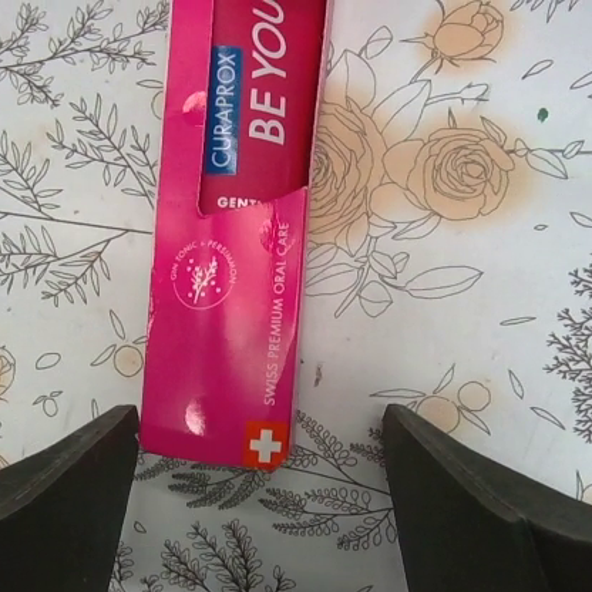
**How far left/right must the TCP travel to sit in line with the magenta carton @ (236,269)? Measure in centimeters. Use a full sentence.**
The side offset from the fingertips to the magenta carton @ (236,269) works out to 0.5 cm to the left.

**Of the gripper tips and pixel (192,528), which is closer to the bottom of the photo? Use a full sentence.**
Pixel (192,528) is nearer the bottom of the photo than the gripper tips.

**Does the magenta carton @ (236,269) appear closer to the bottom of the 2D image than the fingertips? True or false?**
False.

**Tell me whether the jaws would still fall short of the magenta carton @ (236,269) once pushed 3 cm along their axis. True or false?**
False.

